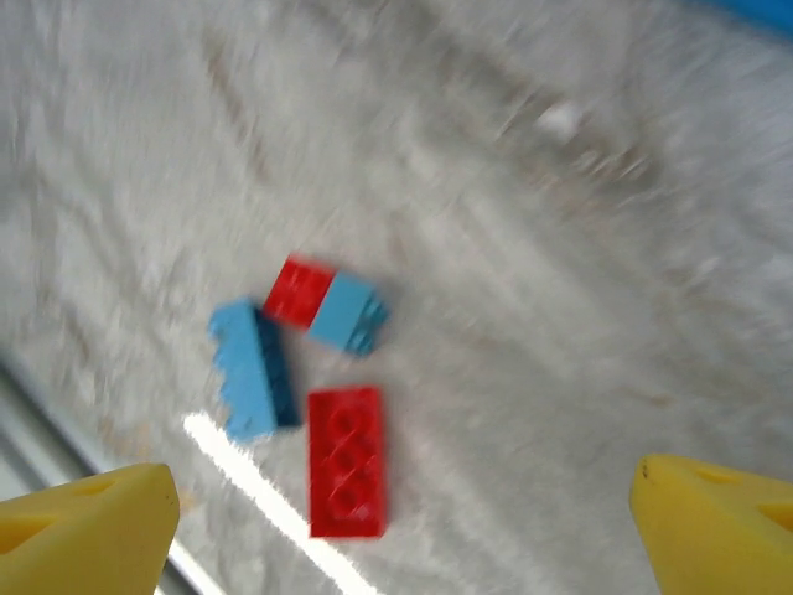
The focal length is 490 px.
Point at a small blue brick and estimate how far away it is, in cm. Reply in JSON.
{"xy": [347, 310], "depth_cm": 21.9}
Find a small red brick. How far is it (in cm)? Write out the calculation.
Position in the image: (297, 291)
Opposite edges: (284, 322), (312, 263)
Size in the image = sqrt((312 - 284)**2 + (322 - 263)**2) = 65 px
Actual size ~ 3.1 cm
Depth = focal length * actual size / size in the image = 490 * 3.1 / 65 = 23.4 cm
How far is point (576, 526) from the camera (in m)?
0.212
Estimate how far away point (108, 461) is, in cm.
25.3
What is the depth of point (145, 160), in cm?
29.2
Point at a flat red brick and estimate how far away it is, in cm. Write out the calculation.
Position in the image: (345, 459)
Opposite edges: (345, 387), (349, 538)
Size in the image = sqrt((349 - 345)**2 + (538 - 387)**2) = 151 px
Actual size ~ 6.3 cm
Depth = focal length * actual size / size in the image = 490 * 6.3 / 151 = 20.4 cm
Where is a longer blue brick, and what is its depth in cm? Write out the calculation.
Position in the image: (252, 372)
Opposite edges: (241, 300), (264, 435)
Size in the image = sqrt((264 - 241)**2 + (435 - 300)**2) = 137 px
Actual size ~ 6.3 cm
Depth = focal length * actual size / size in the image = 490 * 6.3 / 137 = 22.5 cm
